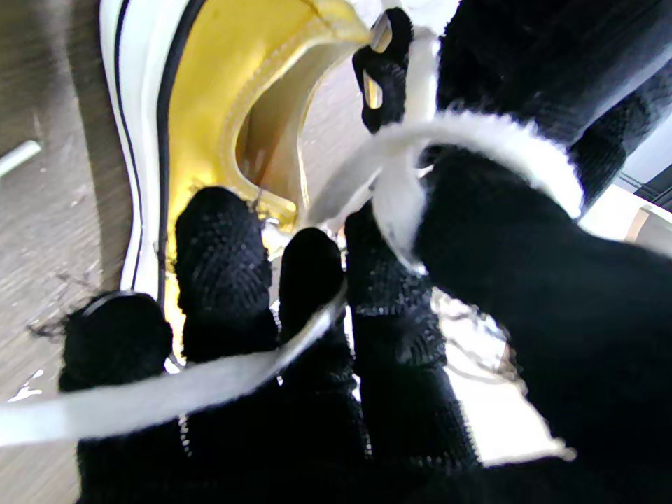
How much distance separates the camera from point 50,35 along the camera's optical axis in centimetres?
9.2

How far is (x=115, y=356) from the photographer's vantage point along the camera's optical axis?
0.07 m

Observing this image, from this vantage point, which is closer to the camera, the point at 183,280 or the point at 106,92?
the point at 183,280

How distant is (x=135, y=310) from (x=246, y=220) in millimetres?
32

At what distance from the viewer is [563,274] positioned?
0.195ft

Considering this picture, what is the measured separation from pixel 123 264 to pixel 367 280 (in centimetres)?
13.8

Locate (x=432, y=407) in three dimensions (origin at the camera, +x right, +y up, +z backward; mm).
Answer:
(23, -38, -97)

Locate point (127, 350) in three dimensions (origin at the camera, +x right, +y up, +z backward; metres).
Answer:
(-0.044, -0.021, -0.076)

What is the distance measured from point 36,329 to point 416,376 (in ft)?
0.49

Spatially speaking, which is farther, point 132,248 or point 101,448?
point 132,248

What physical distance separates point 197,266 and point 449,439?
0.07 m

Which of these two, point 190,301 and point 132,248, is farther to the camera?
point 132,248

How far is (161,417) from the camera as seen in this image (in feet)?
0.25

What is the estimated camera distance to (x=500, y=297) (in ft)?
0.22

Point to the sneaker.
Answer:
(208, 90)

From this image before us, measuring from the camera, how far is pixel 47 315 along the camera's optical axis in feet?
0.47

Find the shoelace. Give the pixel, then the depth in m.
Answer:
(124, 407), 0.075 m

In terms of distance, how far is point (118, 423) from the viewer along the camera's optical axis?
0.07m

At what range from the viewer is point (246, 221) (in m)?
0.09
